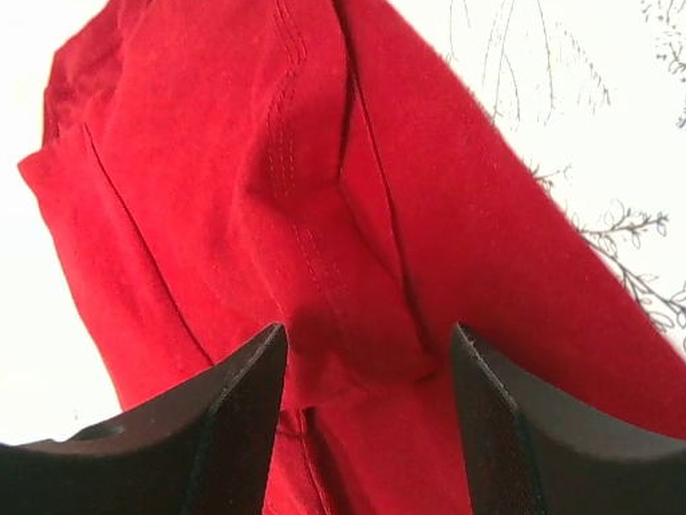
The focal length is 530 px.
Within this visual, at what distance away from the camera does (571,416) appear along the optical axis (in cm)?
8.0

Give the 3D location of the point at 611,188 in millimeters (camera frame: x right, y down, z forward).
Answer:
(68, -18, 130)

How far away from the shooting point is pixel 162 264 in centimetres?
23.3

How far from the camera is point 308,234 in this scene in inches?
6.41

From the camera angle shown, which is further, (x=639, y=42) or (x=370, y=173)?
(x=370, y=173)

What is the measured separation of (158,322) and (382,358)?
4.58 inches

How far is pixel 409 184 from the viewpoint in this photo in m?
0.163

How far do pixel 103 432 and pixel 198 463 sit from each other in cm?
1.4

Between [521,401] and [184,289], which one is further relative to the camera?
[184,289]

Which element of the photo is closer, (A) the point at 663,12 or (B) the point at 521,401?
(B) the point at 521,401

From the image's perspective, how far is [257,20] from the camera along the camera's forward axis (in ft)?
0.627

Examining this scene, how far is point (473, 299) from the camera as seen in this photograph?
0.149 metres

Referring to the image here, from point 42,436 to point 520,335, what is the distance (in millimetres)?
356

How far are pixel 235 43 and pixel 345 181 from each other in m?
0.073

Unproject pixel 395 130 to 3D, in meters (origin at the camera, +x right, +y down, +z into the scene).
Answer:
(0.017, -0.040, 0.165)

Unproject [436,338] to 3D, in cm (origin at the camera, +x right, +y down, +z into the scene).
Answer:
(2.8, 2.4, 15.7)

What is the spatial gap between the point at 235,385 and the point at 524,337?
0.080 meters

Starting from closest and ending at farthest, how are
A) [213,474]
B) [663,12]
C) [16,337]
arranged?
[213,474]
[663,12]
[16,337]

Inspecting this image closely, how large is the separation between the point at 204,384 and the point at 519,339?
0.083 m

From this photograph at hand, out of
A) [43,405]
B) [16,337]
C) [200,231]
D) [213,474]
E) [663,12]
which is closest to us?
[213,474]

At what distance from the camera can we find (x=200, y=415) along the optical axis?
0.276 ft

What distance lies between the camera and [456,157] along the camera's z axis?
6.05 inches

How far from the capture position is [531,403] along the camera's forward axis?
0.285ft
